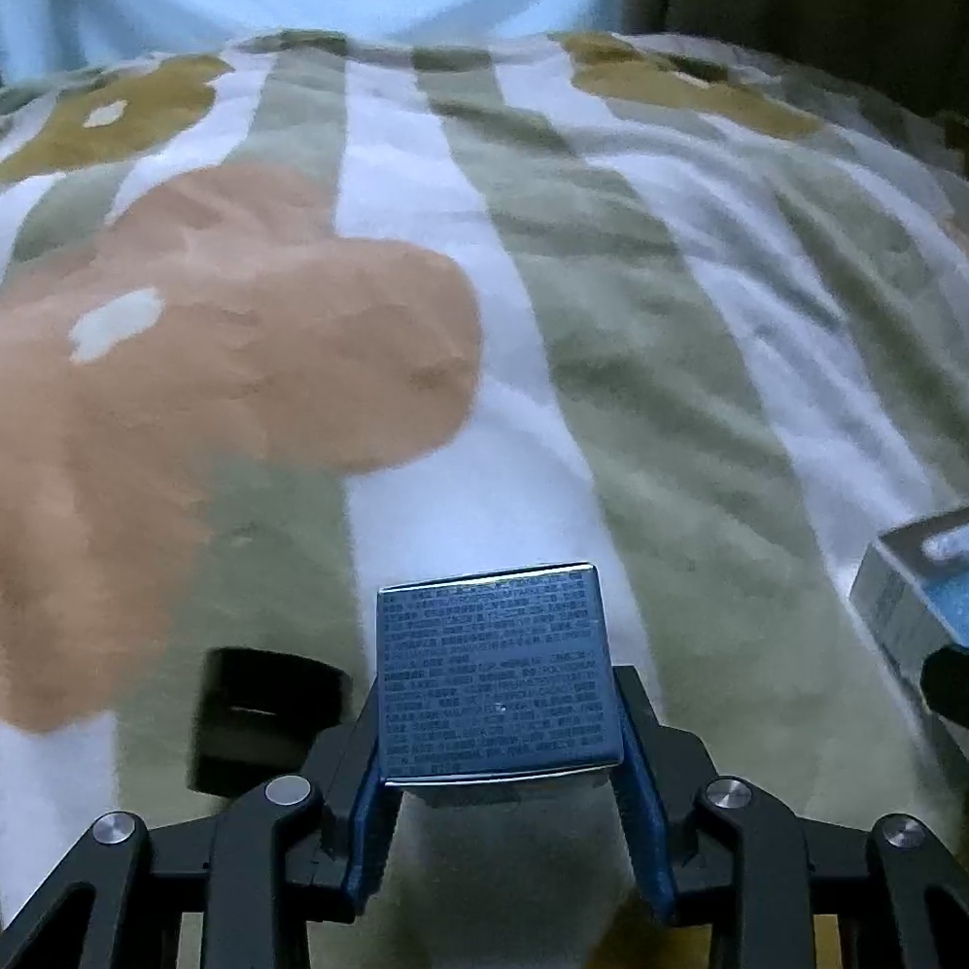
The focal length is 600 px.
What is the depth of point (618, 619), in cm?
15.7
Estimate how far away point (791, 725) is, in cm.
14.7
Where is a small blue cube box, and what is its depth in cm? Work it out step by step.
Location: (496, 670)
Edges: (378, 694), (609, 662)
Span in the image = √((609 − 378)² + (694 − 662)²) = 233 px
Physical span ≈ 3.7 cm
Distance from the camera = focal length × physical span / span in the image = 600 × 3.7 / 233 = 9.5 cm
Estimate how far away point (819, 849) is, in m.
0.067
